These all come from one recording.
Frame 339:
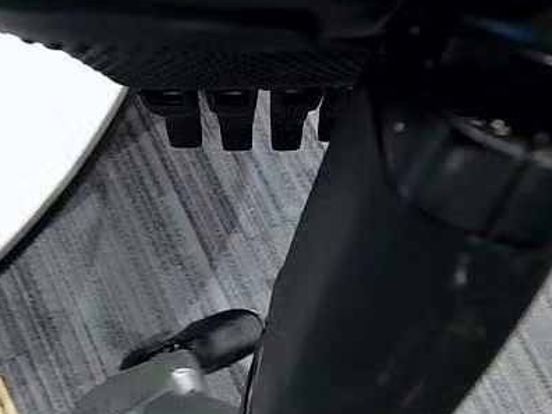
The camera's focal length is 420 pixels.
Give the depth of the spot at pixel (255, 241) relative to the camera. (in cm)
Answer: approximately 63.1 cm
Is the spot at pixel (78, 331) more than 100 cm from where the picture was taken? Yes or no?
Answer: no
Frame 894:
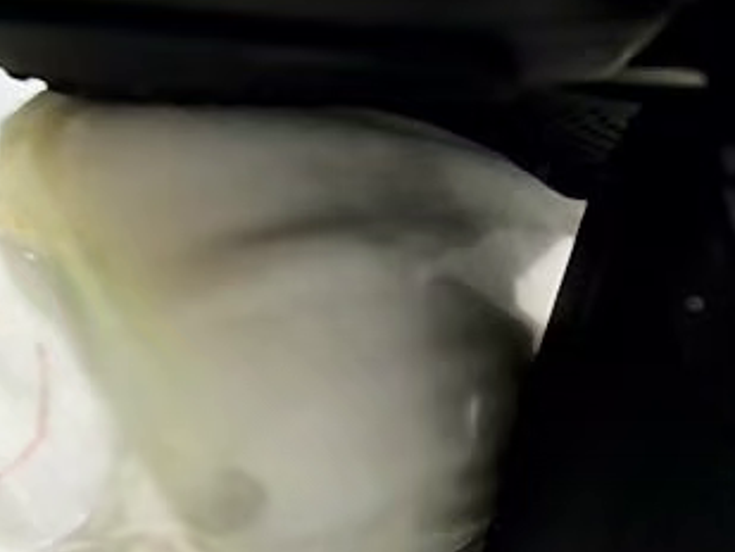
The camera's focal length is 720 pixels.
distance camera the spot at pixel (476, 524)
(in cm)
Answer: approximately 7.4 cm
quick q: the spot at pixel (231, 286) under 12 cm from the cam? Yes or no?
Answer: yes
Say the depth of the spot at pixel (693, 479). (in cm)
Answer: approximately 5.4 cm
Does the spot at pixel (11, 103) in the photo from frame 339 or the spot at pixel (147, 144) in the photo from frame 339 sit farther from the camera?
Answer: the spot at pixel (147, 144) in the photo from frame 339
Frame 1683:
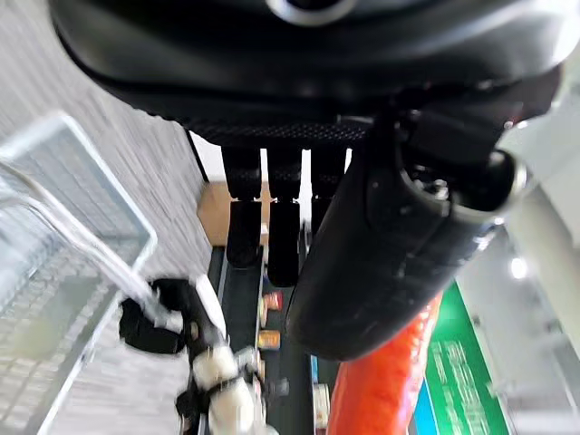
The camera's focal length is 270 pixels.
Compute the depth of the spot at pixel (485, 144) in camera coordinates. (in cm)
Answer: approximately 4.9 cm
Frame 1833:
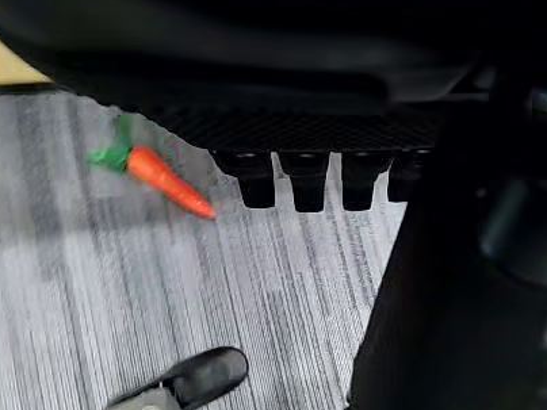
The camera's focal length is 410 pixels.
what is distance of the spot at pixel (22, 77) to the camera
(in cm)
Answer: approximately 59.9 cm
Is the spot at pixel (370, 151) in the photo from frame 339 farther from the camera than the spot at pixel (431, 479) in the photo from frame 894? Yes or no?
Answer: no
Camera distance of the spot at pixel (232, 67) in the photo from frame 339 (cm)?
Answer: approximately 7.0 cm
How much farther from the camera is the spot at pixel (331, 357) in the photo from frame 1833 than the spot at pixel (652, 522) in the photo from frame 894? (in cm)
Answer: 55.2 cm
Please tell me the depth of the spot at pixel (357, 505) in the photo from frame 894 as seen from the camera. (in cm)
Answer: approximately 6.9 cm
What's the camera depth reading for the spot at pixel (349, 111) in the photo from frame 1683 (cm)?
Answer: approximately 5.0 cm
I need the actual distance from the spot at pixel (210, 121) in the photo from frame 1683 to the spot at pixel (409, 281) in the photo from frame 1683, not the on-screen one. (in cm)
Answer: approximately 5.6 cm
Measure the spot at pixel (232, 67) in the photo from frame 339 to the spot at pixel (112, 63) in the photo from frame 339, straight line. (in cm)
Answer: approximately 2.1 cm
